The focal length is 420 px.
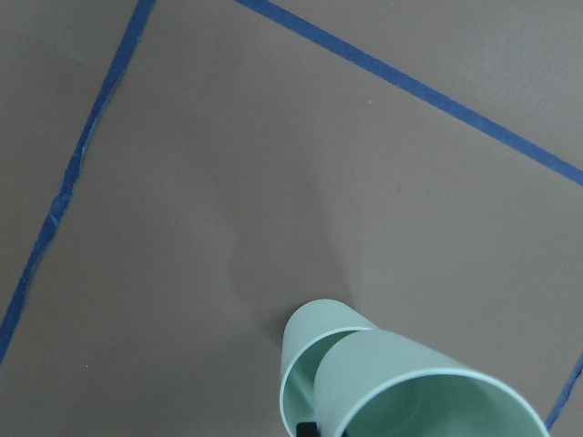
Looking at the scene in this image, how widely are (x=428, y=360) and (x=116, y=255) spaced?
20.0cm

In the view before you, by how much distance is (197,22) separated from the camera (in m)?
0.263

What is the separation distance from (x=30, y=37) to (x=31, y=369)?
8.24 inches

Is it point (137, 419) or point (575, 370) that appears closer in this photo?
point (137, 419)

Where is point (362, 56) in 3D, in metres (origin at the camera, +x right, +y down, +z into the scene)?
(0.046, -0.107, 0.277)

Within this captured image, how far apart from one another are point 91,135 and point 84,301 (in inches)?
4.22

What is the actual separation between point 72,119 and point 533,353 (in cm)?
36.1

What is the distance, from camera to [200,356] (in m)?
0.288

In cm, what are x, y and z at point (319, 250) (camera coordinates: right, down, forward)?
(1.9, 2.0, 29.0)

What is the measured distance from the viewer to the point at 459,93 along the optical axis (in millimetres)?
288

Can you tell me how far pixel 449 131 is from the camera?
0.952ft

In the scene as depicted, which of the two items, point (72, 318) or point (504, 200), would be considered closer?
point (72, 318)

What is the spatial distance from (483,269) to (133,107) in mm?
263

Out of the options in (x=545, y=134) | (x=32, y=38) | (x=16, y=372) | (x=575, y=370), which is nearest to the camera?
(x=32, y=38)

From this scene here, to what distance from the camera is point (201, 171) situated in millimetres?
274

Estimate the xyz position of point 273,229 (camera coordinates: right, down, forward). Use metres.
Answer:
(-0.012, 0.006, 0.284)

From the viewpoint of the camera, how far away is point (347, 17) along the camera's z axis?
27.3cm

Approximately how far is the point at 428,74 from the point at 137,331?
259mm

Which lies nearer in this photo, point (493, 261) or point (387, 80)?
point (387, 80)

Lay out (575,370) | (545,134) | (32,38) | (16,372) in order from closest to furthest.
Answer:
(32,38), (16,372), (545,134), (575,370)

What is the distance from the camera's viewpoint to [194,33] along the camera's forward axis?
26.4cm

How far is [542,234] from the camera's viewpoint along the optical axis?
30.8cm

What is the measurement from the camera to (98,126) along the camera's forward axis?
26.3 cm
